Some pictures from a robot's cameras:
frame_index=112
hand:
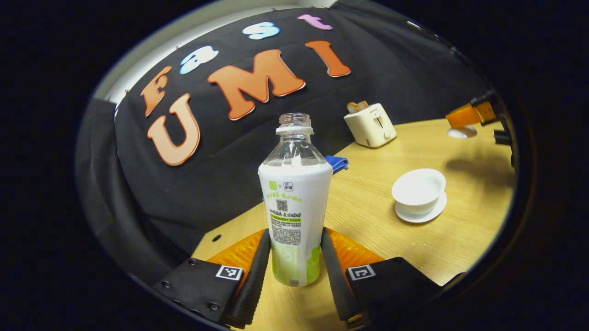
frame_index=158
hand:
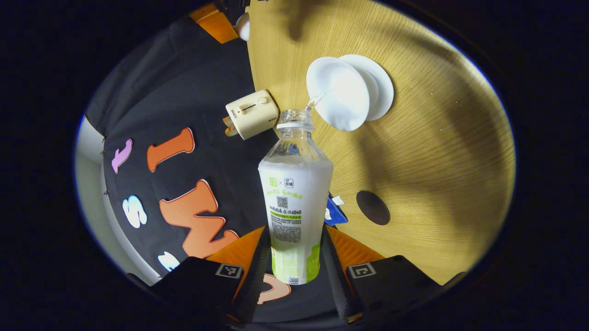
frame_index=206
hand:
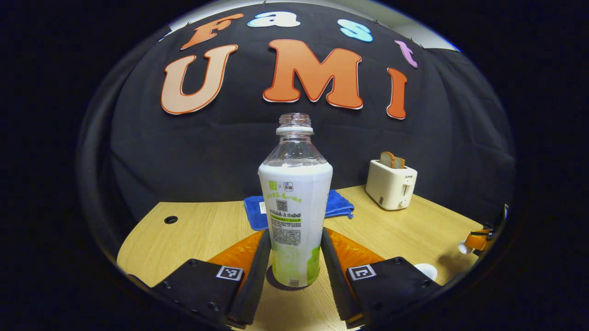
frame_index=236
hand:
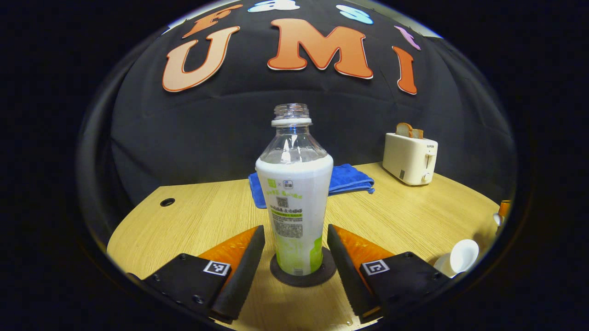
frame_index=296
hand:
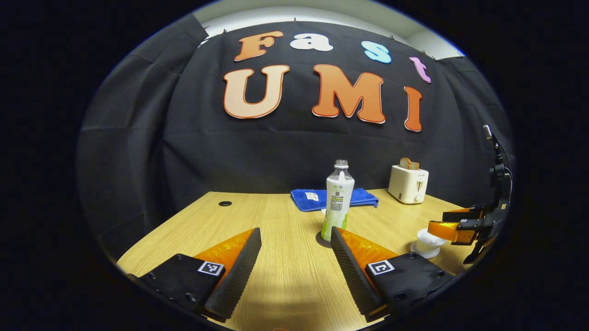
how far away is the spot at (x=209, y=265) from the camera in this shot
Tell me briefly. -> 6.1 cm or so.
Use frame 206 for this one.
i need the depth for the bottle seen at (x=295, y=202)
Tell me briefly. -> I'd say 10.0 cm.
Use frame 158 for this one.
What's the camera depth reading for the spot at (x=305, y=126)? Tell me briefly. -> The camera is 11.2 cm from the spot at (x=305, y=126).
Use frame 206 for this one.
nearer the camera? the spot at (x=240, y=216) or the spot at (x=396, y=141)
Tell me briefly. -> The nearer one is the spot at (x=240, y=216).
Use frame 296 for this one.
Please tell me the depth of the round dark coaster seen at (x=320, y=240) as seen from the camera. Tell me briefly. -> That's 33.2 cm.
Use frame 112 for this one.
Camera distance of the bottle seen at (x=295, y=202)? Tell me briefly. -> The camera is 10.0 cm from the bottle seen at (x=295, y=202).
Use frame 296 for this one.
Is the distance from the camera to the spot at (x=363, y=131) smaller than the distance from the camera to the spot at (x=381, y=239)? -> no
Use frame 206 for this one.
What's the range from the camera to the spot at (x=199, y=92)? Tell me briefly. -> 35.7 cm, roughly.
